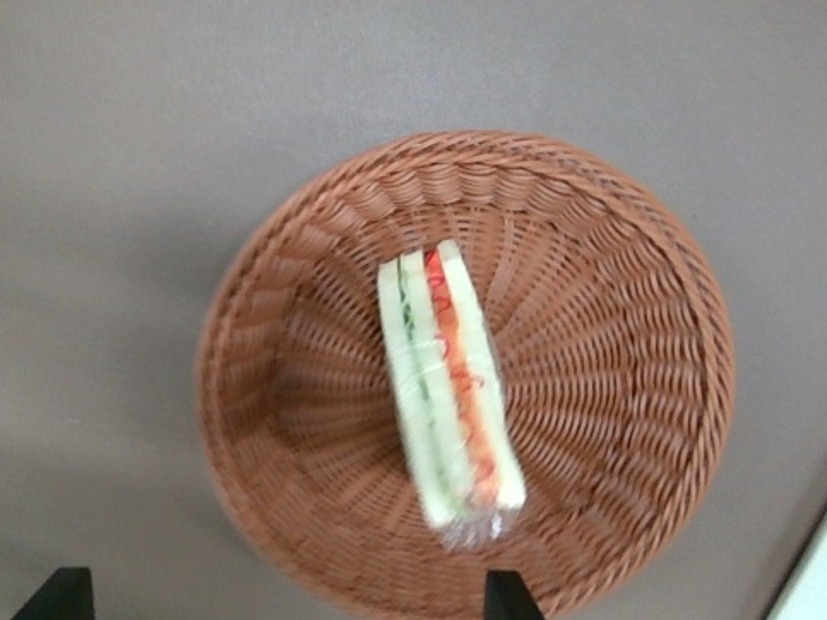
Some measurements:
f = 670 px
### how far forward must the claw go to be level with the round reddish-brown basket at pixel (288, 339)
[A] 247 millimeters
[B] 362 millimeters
A

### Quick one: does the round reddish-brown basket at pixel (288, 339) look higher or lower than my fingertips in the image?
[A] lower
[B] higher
B

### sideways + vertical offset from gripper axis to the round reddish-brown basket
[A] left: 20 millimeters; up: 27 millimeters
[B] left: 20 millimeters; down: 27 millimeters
A

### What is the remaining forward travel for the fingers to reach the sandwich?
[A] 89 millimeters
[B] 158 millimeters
B

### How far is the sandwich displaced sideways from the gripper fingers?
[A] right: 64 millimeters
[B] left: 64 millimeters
A

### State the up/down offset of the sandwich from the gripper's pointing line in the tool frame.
up: 9 millimeters

